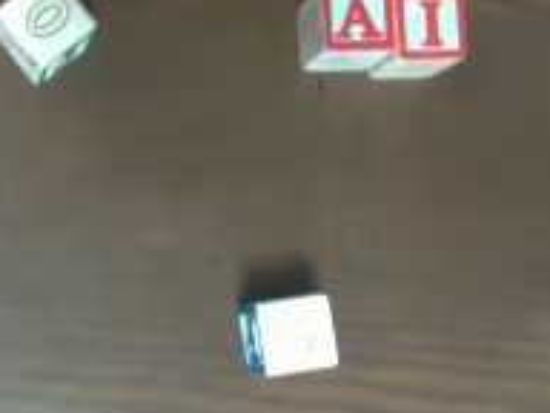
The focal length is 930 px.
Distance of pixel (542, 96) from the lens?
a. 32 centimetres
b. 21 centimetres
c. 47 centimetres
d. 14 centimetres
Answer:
c
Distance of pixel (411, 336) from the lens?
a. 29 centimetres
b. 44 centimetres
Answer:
b
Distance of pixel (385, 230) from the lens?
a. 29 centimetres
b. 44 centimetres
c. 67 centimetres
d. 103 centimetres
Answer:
b
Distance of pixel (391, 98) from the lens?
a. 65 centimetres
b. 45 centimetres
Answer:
b
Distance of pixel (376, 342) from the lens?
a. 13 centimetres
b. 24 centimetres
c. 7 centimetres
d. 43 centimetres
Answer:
d
